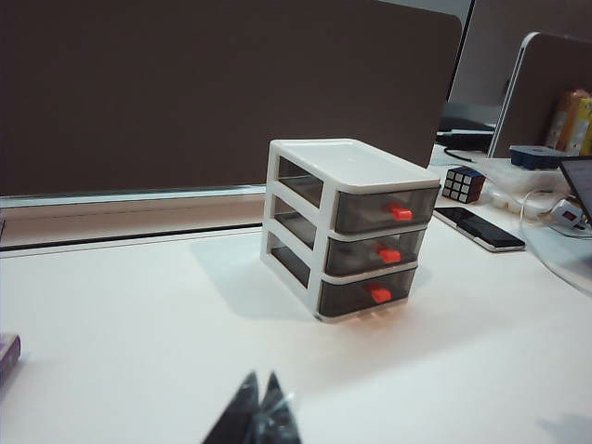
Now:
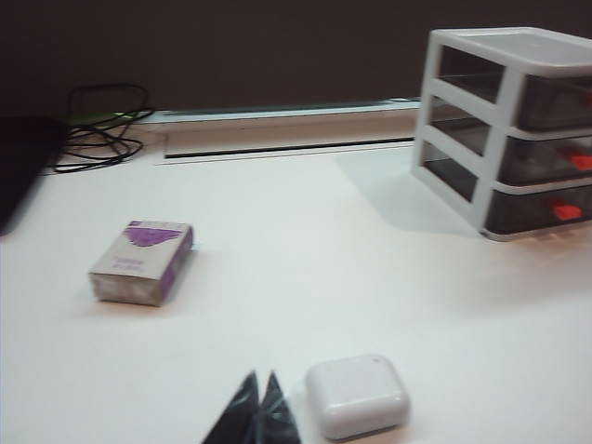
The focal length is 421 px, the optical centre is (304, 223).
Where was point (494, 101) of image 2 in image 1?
[319, 207]
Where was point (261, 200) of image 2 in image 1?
[106, 296]
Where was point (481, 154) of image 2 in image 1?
[312, 249]
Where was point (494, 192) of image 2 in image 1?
[323, 282]
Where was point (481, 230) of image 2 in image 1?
[316, 314]
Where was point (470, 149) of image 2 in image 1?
[304, 243]
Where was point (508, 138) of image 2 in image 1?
[329, 239]
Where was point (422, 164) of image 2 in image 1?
[269, 251]
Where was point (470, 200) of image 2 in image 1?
[307, 287]
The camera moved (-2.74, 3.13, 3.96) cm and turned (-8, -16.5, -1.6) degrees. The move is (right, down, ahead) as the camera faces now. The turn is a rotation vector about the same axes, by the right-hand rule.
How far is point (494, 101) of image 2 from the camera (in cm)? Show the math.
In image 1: (319, 207)
Lens distortion: small
Corrected for the turn = (319, 207) rotated by (8, 16.5, 1.6) degrees = (448, 147)
Disparity in x = 448 − 494 = -46 px
Pixels from centre = 448 − 304 = 144 px
Depth = (focal length × move right − pixels from centre × move ahead) ÷ disparity = (421 × (-2.74) − 144 × 3.96) ÷ (-46) = (-1153.54 − 570.24) ÷ (-46) = -1723.78 ÷ (-46) = 37.5 cm
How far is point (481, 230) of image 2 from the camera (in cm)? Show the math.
In image 1: (316, 314)
Lens distortion: small
Corrected for the turn = (316, 314) rotated by (8, 16.5, 1.6) degrees = (439, 259)
Disparity in x = 439 − 481 = -42 px
Pixels from centre = 439 − 304 = 135 px
Depth = (focal length × move right − pixels from centre × move ahead) ÷ disparity = (421 × (-2.74) − 135 × 3.96) ÷ (-42) = (-1153.54 − 534.6) ÷ (-42) = -1688.14 ÷ (-42) = 40.2 cm
